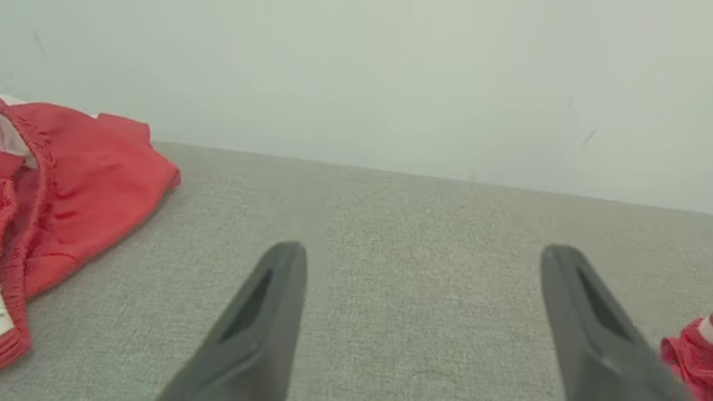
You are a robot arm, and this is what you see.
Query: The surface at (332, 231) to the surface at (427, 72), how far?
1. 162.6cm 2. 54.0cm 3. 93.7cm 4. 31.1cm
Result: 4
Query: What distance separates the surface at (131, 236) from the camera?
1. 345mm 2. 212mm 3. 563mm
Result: 1
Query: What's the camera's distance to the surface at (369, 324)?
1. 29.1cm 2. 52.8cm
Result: 1
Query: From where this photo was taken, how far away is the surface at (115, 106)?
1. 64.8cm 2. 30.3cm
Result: 1
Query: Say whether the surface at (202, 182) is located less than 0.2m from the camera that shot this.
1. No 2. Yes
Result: 1
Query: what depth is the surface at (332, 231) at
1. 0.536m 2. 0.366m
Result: 2
